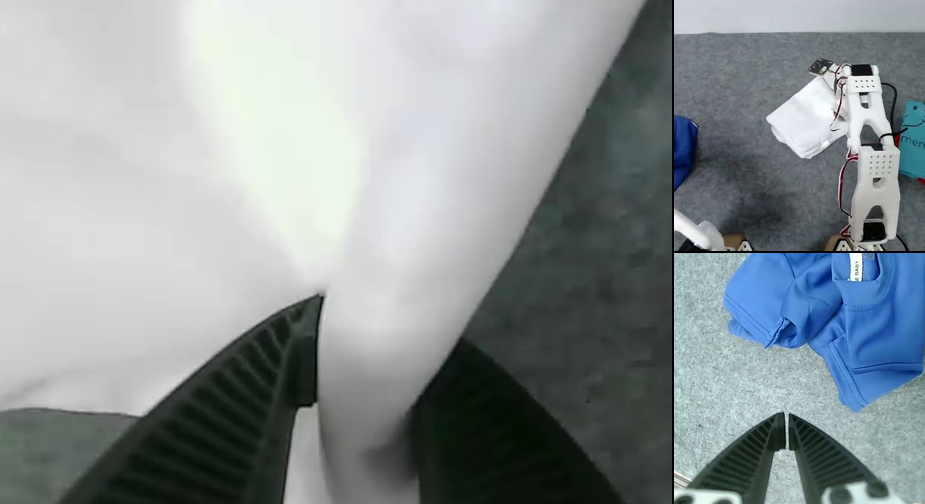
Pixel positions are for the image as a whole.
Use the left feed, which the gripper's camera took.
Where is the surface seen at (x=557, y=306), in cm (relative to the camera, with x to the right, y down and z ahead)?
(4.6, 1.1, 14.2)

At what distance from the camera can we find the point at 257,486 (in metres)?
0.090

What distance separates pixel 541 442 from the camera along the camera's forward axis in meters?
0.093

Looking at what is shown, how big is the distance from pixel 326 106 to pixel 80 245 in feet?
0.171

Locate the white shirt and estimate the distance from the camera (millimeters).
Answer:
(284, 71), 117 millimeters

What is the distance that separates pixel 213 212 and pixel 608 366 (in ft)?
0.296

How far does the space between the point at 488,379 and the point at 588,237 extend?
44mm

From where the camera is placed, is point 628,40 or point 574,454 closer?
point 574,454

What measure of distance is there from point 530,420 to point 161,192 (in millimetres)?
74

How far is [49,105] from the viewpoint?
0.418ft

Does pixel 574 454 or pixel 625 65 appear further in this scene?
pixel 625 65

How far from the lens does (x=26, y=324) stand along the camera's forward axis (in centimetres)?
14.3

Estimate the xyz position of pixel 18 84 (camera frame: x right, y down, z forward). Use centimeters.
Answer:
(-5.5, -2.9, 12.5)

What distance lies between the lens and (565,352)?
14.7 cm

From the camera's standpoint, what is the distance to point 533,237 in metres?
0.135

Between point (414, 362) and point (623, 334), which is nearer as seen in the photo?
point (414, 362)

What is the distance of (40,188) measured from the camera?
0.133 metres

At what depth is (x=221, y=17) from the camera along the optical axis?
119 mm
